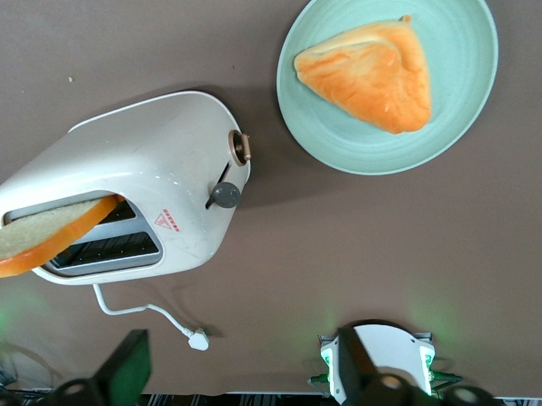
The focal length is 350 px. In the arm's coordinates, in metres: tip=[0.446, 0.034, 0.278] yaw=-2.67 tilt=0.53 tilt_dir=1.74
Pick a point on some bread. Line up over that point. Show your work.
Bread: pixel (370, 69)
Going straight down, the gripper lands at: (303, 106)
Error right in the picture ≈ 0.059 m
Error up in the picture ≈ 0.051 m
Picture right, in the arm's axes = (cos(yaw), sin(yaw)) = (cos(-2.67), sin(-2.67)) = (-0.891, -0.454)
Picture up, in the arm's axes = (-sin(yaw), cos(yaw)) = (0.454, -0.891)
Move = error right × picture right + error up × picture up = 0.059 × (-0.891, -0.454) + 0.051 × (0.454, -0.891) = (-0.029, -0.072) m
Target = tip + move = (0.446, 0.034) + (-0.029, -0.072) = (0.417, -0.038) m
Length of the move = √((-0.029)² + (-0.072)²) = 0.078 m
Lined up already (within 0.02 m)? 0.078 ≥ 0.02, so no
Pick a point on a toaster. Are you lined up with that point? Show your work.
Toaster: pixel (170, 153)
Going straight down, the gripper lands at: (303, 106)
Error right in the picture ≈ -0.095 m
Error up in the picture ≈ 0.006 m, after correcting for the viewing angle (in raw pixels, the point is below the landing spot)
Picture right, in the arm's axes = (cos(yaw), sin(yaw)) = (cos(-2.67), sin(-2.67)) = (-0.891, -0.454)
Picture up, in the arm's axes = (-sin(yaw), cos(yaw)) = (0.454, -0.891)
Move = error right × picture right + error up × picture up = -0.095 × (-0.891, -0.454) + 0.006 × (0.454, -0.891) = (0.087, 0.038) m
Target = tip + move = (0.446, 0.034) + (0.087, 0.038) = (0.533, 0.072) m
Length of the move = √(0.087² + 0.038²) = 0.095 m
Lined up (within 0.02 m)? 0.095 ≥ 0.02, so no
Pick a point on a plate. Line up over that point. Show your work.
Plate: pixel (453, 24)
Going straight down, the gripper lands at: (303, 106)
Error right in the picture ≈ 0.129 m
Error up in the picture ≈ 0.082 m
Picture right, in the arm's axes = (cos(yaw), sin(yaw)) = (cos(-2.67), sin(-2.67)) = (-0.891, -0.454)
Picture up, in the arm's axes = (-sin(yaw), cos(yaw)) = (0.454, -0.891)
Move = error right × picture right + error up × picture up = 0.129 × (-0.891, -0.454) + 0.082 × (0.454, -0.891) = (-0.078, -0.132) m
Target = tip + move = (0.446, 0.034) + (-0.078, -0.132) = (0.368, -0.098) m
Length of the move = √((-0.078)² + (-0.132)²) = 0.153 m
Lined up already (within 0.02 m)? 0.153 ≥ 0.02, so no
